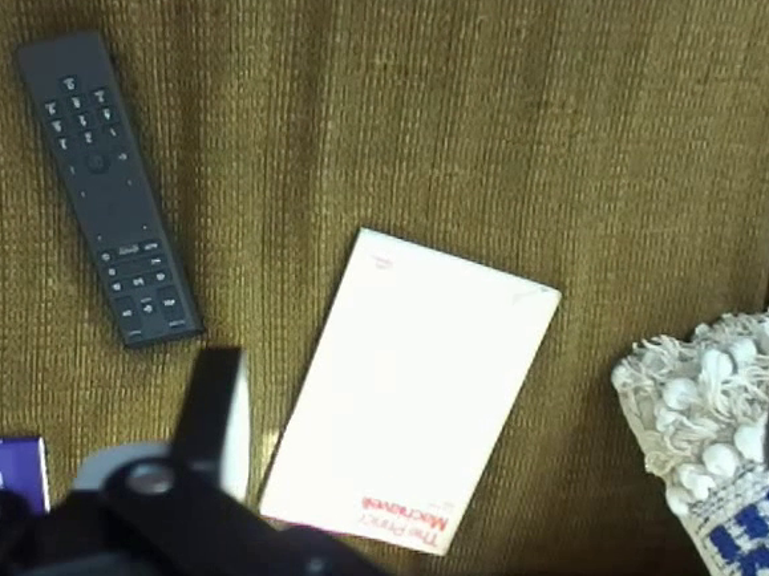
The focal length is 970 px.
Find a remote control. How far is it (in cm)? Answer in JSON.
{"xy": [108, 190], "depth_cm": 51.3}
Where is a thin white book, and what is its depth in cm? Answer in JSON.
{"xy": [411, 389], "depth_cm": 58.1}
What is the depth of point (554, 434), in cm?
60.4
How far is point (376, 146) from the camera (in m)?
0.526
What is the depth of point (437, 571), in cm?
63.1
